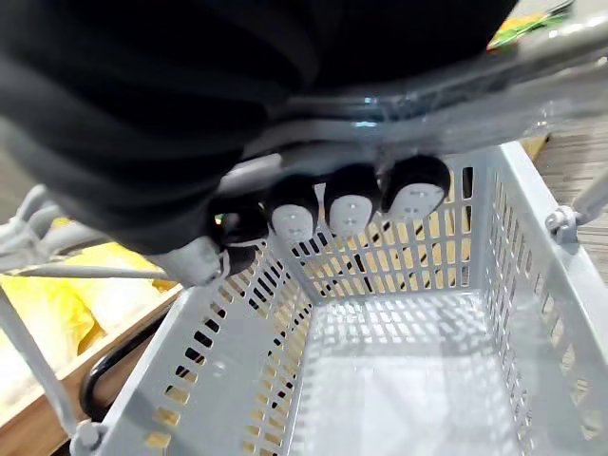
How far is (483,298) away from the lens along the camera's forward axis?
319 millimetres

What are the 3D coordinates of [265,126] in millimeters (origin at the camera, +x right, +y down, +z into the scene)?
(-8, -27, 70)

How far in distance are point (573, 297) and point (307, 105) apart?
0.112 m

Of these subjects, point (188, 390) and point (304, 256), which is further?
point (304, 256)

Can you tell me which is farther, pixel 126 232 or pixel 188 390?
pixel 188 390

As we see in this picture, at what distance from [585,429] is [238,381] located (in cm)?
22.8

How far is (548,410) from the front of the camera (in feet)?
0.445

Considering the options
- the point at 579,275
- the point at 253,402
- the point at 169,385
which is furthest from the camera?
the point at 253,402

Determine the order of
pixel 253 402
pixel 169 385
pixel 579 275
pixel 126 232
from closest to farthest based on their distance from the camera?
1. pixel 126 232
2. pixel 579 275
3. pixel 169 385
4. pixel 253 402

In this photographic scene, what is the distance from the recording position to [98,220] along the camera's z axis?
0.065 meters

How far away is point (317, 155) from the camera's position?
0.081 m

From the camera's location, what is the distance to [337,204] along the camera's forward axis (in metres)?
0.084

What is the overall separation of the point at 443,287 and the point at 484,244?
0.088m

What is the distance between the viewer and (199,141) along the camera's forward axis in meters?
0.056

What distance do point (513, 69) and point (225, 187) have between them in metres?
0.076

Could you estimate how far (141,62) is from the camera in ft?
0.139

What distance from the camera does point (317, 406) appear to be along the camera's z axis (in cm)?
32.2

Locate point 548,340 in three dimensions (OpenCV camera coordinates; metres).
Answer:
(0.111, 0.045, 0.126)

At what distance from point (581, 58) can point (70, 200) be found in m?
0.109

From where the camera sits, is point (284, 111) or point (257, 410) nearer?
point (284, 111)

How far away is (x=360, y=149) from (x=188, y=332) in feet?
0.627

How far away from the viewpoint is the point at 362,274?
0.354 m

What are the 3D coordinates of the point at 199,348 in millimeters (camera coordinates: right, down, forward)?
(-75, 85, 222)
